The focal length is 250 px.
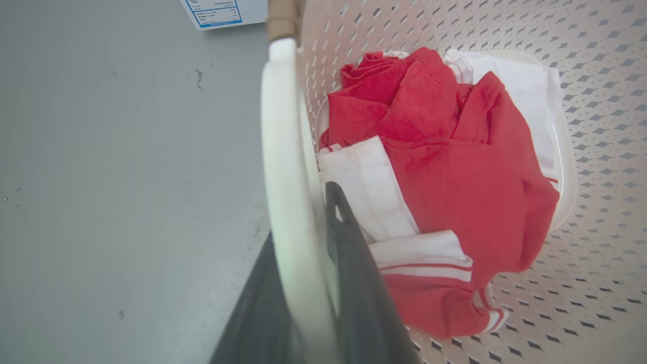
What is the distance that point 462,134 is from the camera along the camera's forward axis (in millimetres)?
181

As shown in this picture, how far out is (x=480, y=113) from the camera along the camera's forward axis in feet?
0.627
